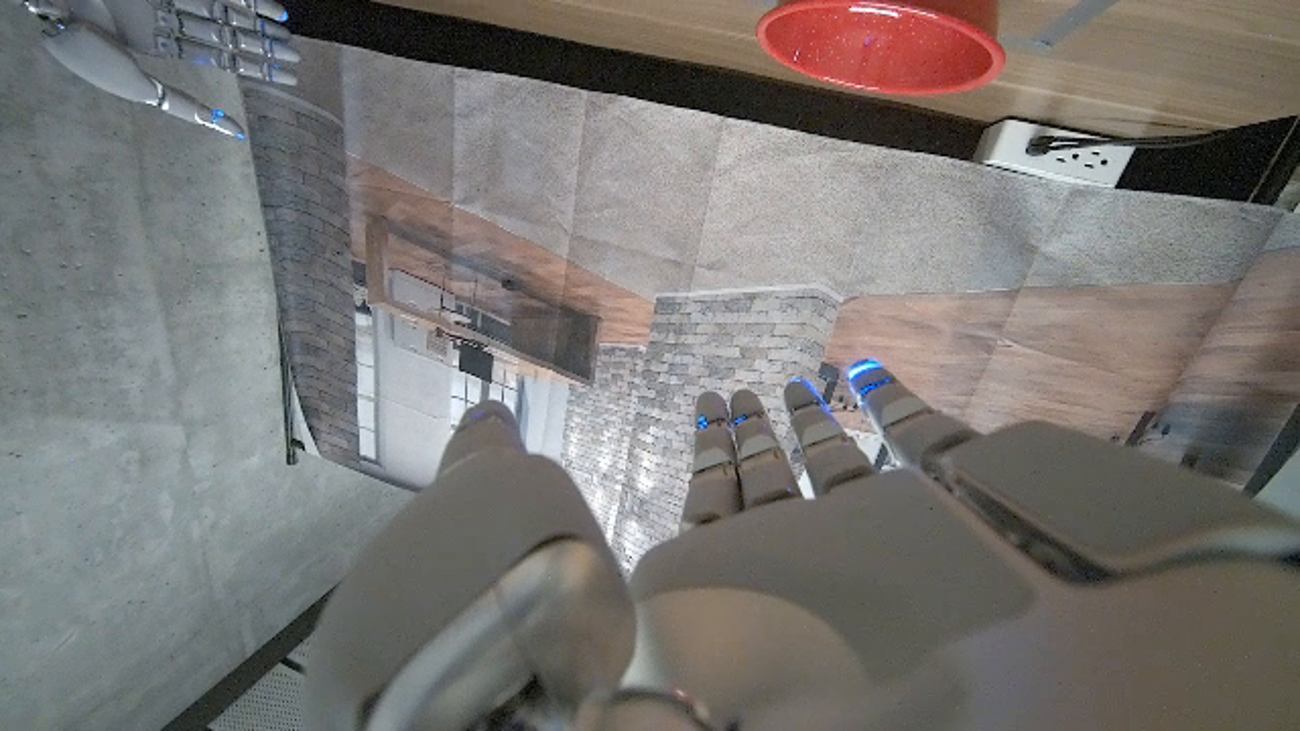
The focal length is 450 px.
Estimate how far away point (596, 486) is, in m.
0.883
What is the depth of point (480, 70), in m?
0.717
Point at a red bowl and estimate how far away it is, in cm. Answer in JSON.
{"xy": [919, 47], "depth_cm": 34.5}
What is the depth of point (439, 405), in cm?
93.5
